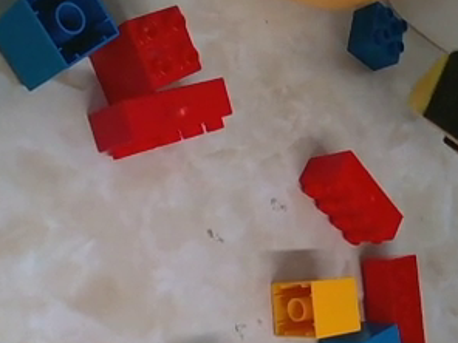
Operator: how long the red lego at pixel (345, 192) in real life
Give it in cm. A rough figure will do.
Robot: 7 cm
Operator: open gripper how much for the red lego at pixel (345, 192)? Give it in cm. A rough figure will do.
Robot: 3 cm
Operator: Depth estimate for the blue lego at pixel (61, 22), please. Give it in cm. A rough figure will do.
Robot: 25 cm
